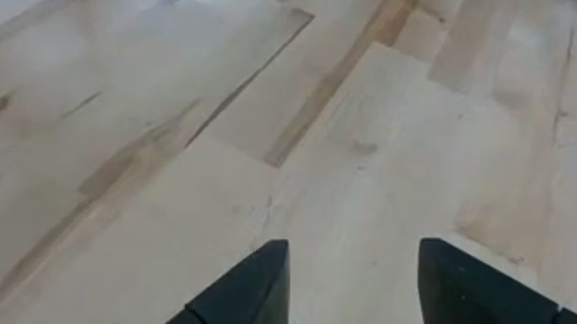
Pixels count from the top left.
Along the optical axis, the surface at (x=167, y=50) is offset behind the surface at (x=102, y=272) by eleven centimetres.
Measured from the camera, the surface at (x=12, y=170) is twenty-three centimetres away.
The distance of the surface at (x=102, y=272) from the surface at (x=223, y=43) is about eighteen centimetres.
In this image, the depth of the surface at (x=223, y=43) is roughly thirty-four centimetres.
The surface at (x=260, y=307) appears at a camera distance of seven centimetres.
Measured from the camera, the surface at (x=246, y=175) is twenty-six centimetres away.
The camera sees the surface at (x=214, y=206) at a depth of twenty-four centimetres.
